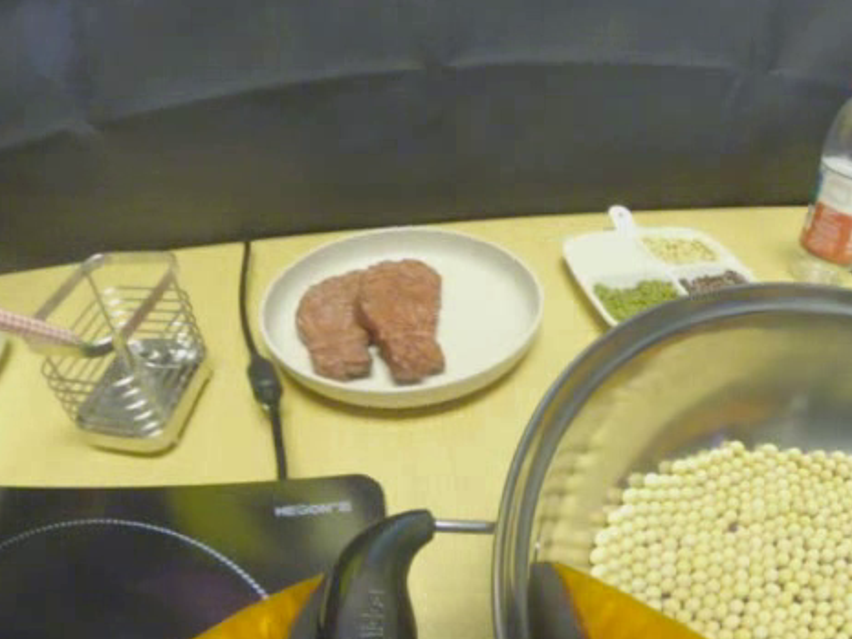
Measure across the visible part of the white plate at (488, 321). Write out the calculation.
Actual size ≈ 20.1 cm
Edges: (259, 317), (539, 317)
Size in pixels = 539 - 259 = 280 px
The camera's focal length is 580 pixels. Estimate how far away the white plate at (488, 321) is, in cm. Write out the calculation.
Distance from the camera = focal length * actual size / size in pixels = 580 * 20.1 / 280 = 41.6 cm
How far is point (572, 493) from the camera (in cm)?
18.5
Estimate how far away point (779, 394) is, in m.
0.224
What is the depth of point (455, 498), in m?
0.299
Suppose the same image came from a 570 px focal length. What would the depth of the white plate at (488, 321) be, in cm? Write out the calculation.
Distance from the camera = focal length * actual size / size in pixels = 570 * 20.1 / 280 = 40.9 cm
